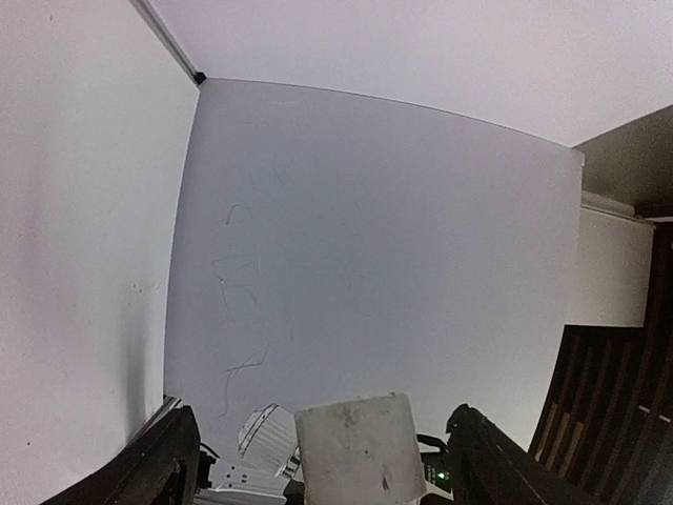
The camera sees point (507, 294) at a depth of 0.763 m.
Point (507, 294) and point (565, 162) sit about 0.377 m from each other.
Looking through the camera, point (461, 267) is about 0.758 m away.
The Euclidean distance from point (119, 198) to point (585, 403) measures 2.452 m.
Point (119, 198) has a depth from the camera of 0.459 m.
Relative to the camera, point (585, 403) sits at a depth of 1.652 m.
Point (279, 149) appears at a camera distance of 0.738 m.
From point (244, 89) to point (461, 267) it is 0.623 m.
